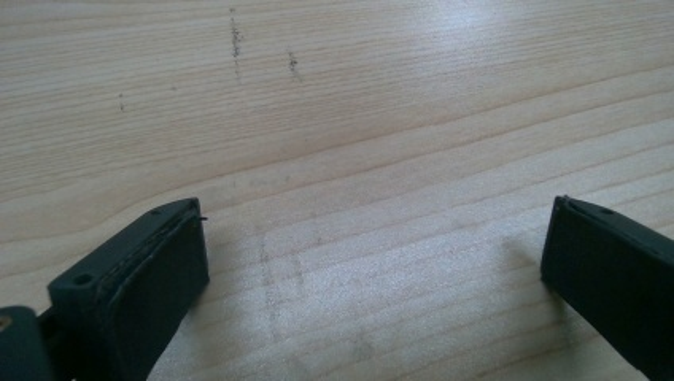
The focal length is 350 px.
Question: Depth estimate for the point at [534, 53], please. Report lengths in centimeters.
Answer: 13.3 centimeters

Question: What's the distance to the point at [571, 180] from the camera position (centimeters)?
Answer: 10.9 centimeters

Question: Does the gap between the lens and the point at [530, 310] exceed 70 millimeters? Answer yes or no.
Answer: yes

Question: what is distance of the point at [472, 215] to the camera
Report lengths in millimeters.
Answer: 104 millimeters

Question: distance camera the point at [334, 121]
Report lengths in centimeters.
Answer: 12.1 centimeters

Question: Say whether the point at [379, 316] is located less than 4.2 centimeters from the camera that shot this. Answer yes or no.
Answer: no

